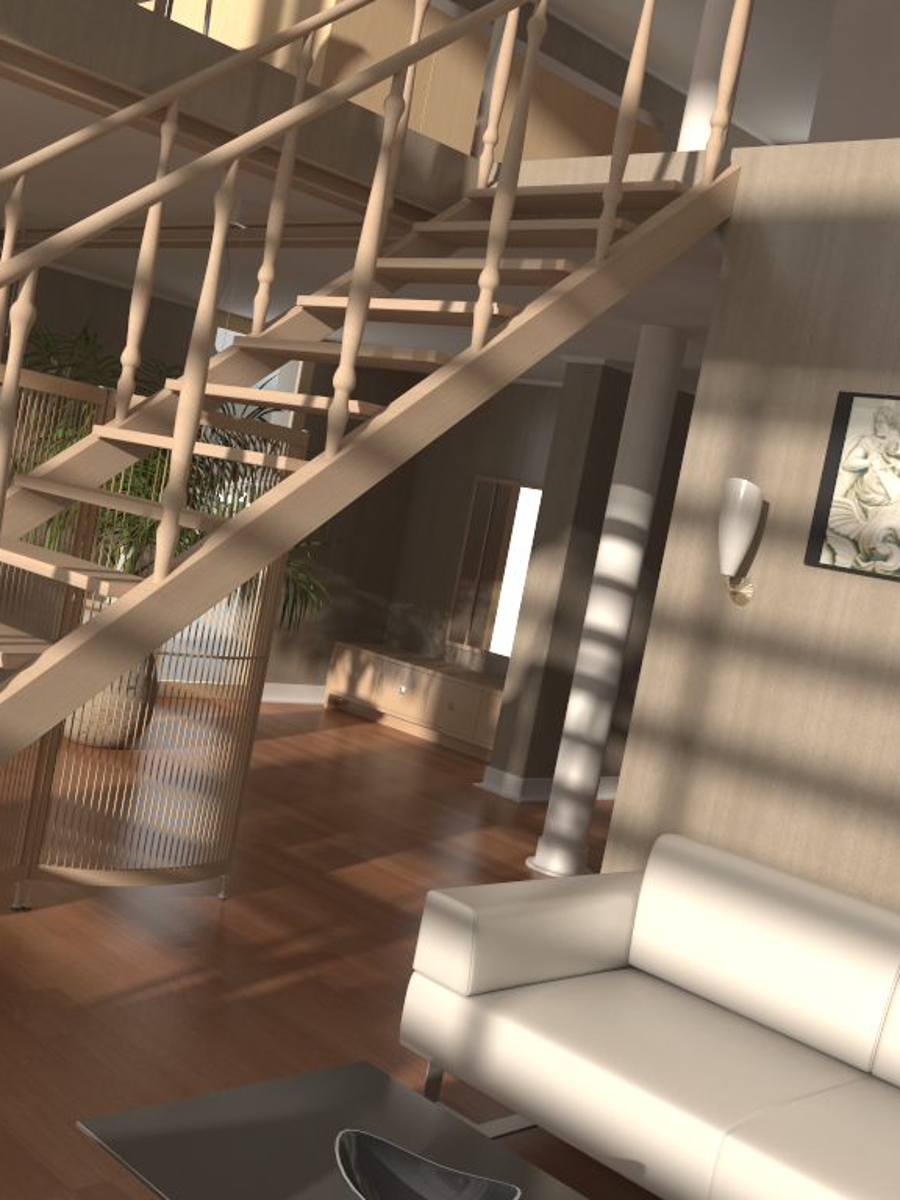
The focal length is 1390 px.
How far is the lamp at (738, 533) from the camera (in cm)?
397.4
